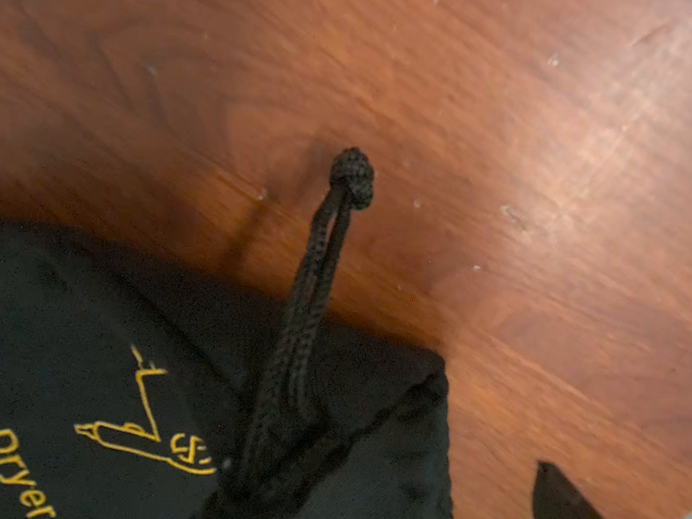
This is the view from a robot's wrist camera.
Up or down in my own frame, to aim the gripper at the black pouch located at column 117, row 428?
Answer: Move down.
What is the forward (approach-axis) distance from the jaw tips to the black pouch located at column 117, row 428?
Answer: 0.050 m from the fingertips.
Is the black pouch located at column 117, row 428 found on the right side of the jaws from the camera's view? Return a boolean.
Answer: False
